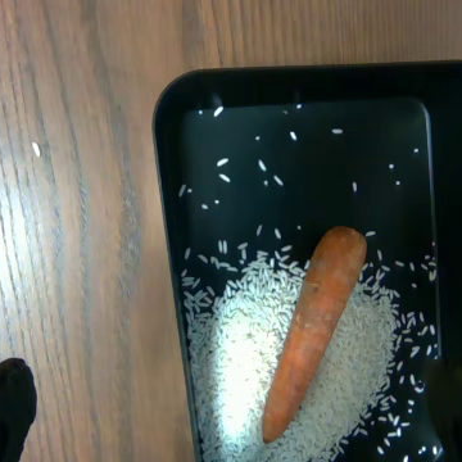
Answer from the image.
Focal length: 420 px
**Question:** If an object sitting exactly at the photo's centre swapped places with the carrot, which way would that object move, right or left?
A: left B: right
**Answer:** B: right

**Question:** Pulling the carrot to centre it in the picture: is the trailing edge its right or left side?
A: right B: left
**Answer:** A: right

